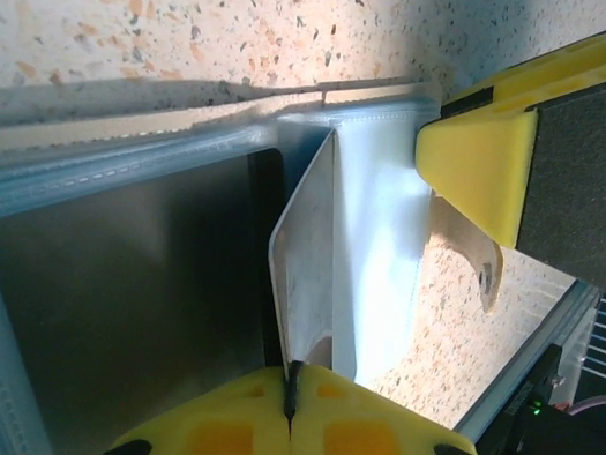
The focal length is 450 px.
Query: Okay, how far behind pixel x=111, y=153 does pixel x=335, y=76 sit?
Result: About 3.8 cm.
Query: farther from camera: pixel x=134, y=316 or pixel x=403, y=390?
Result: Pixel x=403, y=390.
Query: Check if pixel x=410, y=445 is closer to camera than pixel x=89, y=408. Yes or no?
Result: Yes.
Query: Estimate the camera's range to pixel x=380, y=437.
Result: About 6.8 cm.
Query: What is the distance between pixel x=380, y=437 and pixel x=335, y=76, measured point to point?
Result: About 8.5 cm.
